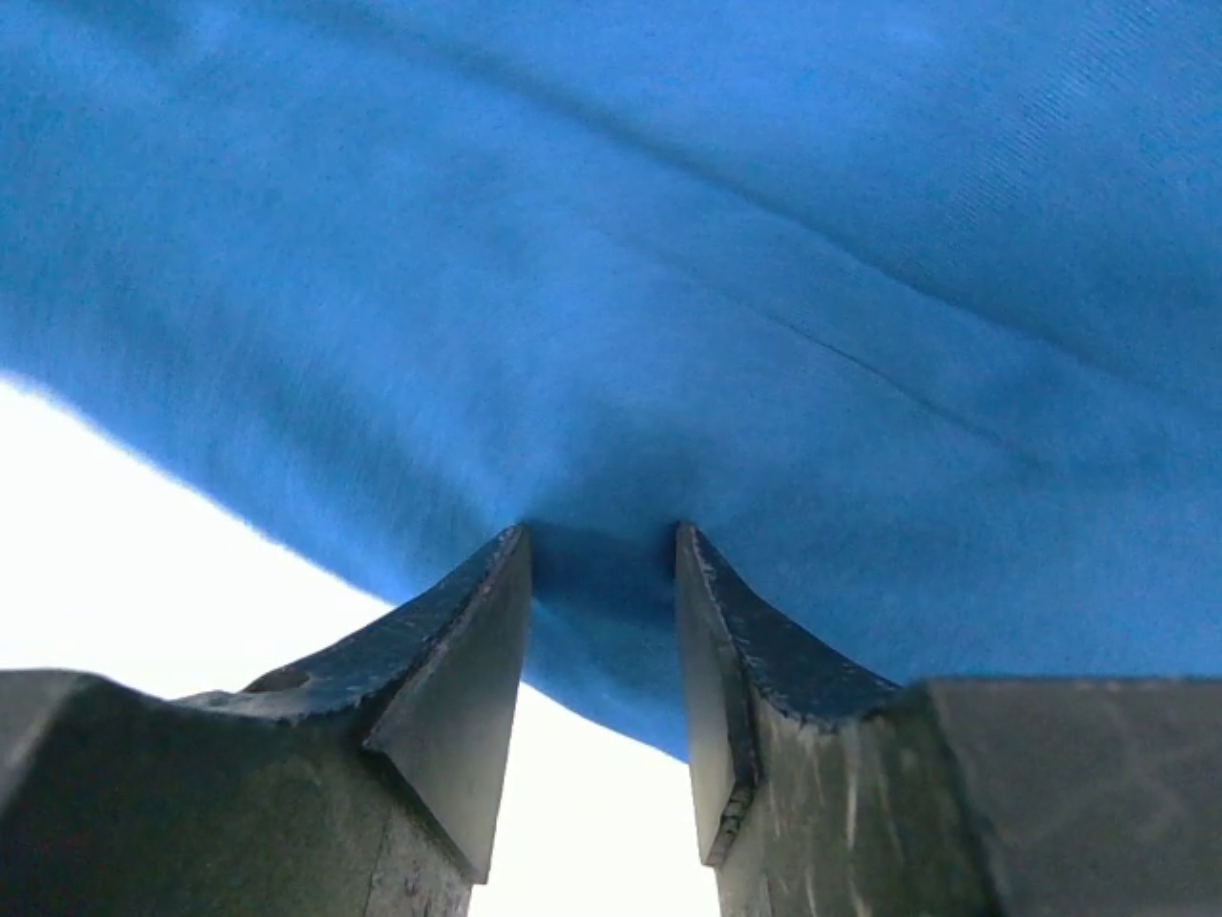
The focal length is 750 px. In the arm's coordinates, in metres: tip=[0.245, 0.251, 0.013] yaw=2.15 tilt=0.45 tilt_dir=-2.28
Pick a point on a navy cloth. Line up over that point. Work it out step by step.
Navy cloth: at (842, 285)
Where the gripper would land: (600, 545)
Gap right in the image ≈ 0.044 m
Gap up in the image ≈ 0.050 m
Image right, in the arm's axes = (cos(yaw), sin(yaw)) = (cos(2.15), sin(2.15)) = (-0.547, 0.837)
Image up, in the arm's axes = (-sin(yaw), cos(yaw)) = (-0.837, -0.547)
Move = gap right × image right + gap up × image up = 0.044 × (-0.547, 0.837) + 0.050 × (-0.837, -0.547) = (-0.066, 0.009) m
Target = tip + move = (0.245, 0.251) + (-0.066, 0.009) = (0.179, 0.260) m
Length of the move = √((-0.066)² + 0.009²) = 0.067 m
Already lined up (within 0.02 m)? 0.067 ≥ 0.02, so no
